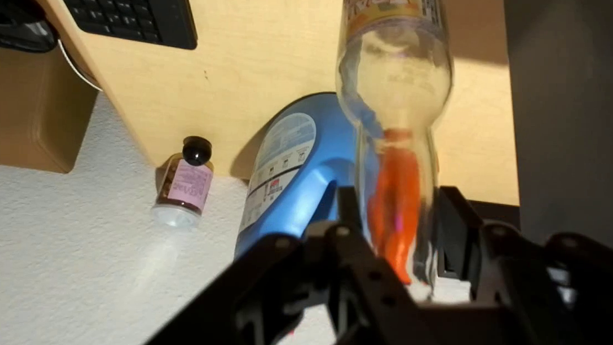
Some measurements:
deeper of the point at (250,54) and the bottle near (395,79) - The point at (250,54).
farther of the point at (184,84) and the point at (369,218) - The point at (184,84).
the point at (300,245) depth value - 12 cm.
the point at (298,164) camera distance - 49 cm.
